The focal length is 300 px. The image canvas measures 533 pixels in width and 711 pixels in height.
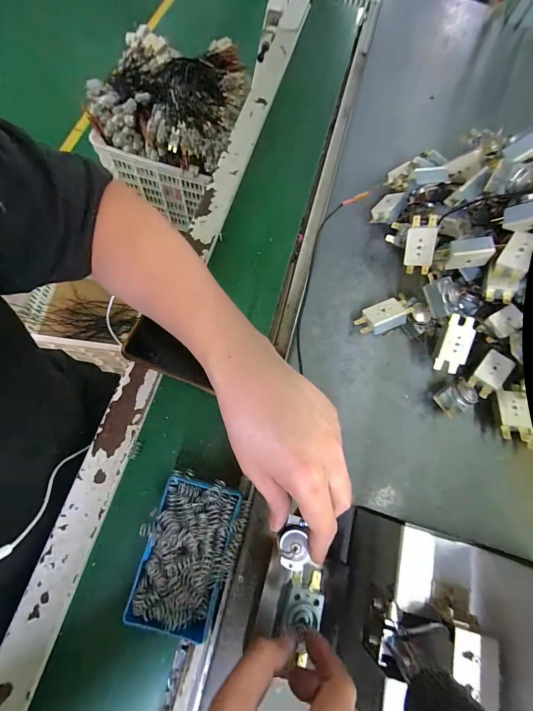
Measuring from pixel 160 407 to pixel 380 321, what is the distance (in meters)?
0.252

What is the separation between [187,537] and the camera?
257 mm

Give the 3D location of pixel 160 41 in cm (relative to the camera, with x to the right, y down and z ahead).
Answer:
(-28.6, -84.4, 81.2)

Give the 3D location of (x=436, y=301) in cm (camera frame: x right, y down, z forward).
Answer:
(19.1, -6.1, 33.9)

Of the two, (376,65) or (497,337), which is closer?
(497,337)

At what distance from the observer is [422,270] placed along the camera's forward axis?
334 mm

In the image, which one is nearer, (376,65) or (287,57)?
(287,57)

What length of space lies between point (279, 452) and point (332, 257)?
26.8cm

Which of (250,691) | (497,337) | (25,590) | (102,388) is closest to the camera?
(250,691)

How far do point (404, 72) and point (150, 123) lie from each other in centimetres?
63.8

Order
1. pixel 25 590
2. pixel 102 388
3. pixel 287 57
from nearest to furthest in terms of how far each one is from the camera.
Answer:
pixel 25 590, pixel 102 388, pixel 287 57

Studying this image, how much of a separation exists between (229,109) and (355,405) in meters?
0.971

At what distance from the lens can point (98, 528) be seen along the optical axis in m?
0.283

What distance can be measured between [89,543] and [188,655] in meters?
0.131

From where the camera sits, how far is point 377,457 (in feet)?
0.999

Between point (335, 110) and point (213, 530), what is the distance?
0.653m

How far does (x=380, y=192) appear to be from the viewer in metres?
0.399

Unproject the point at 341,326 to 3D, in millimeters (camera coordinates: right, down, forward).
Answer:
(86, -33, 344)

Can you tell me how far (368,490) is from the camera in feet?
0.956

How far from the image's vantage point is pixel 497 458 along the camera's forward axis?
315mm

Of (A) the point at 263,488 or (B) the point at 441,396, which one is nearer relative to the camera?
(A) the point at 263,488

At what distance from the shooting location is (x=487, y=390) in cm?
32.0

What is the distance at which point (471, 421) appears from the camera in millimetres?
324
